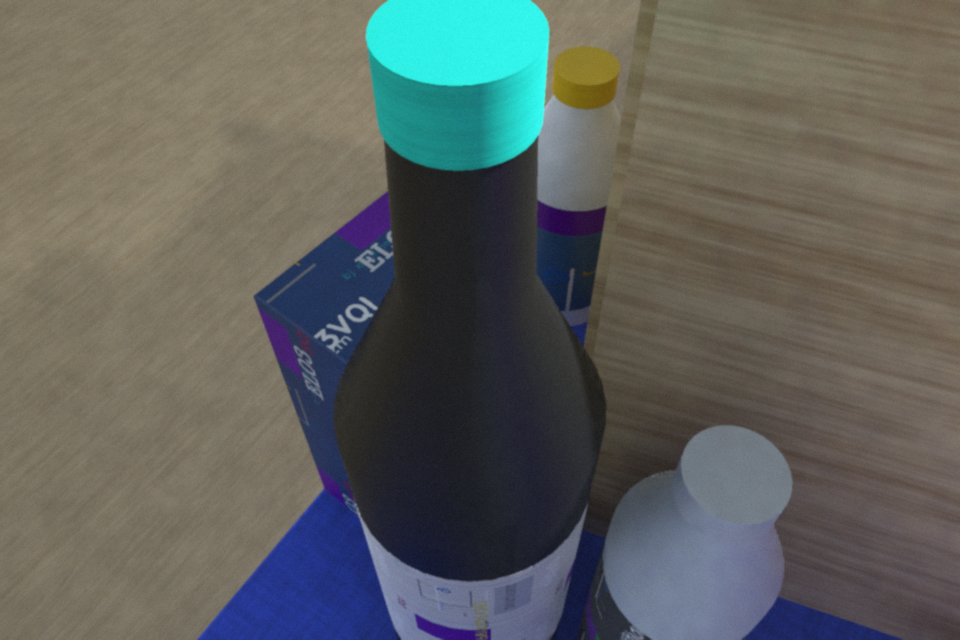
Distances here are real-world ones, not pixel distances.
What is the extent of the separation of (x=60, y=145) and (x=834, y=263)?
199.2cm

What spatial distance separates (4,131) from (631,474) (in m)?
2.02

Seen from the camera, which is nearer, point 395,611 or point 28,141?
point 395,611

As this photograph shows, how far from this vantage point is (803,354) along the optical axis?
24.1 centimetres

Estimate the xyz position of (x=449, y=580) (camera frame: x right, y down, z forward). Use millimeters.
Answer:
(-9, 75, 226)

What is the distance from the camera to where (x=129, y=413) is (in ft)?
4.58

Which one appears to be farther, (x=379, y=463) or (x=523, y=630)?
(x=523, y=630)

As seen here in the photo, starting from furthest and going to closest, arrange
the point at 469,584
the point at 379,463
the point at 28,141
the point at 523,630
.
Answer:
the point at 28,141 > the point at 523,630 > the point at 469,584 > the point at 379,463

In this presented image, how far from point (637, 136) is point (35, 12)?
2.49 metres

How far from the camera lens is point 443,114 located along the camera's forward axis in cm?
12.5

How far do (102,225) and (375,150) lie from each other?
2.004ft

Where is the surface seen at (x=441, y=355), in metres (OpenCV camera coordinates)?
(-0.008, 0.008, 0.173)

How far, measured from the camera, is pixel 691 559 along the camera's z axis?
23.0 centimetres

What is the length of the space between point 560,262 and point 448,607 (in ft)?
0.73

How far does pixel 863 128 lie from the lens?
17.8 cm

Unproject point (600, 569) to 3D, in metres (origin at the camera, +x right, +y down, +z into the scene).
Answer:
(0.043, 0.089, 0.281)

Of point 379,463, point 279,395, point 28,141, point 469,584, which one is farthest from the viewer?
point 28,141

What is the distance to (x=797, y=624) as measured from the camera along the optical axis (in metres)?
0.36

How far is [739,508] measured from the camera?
211 millimetres

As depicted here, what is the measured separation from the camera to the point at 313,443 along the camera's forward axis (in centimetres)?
36.1

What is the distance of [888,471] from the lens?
270 mm

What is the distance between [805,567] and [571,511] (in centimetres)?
17.7
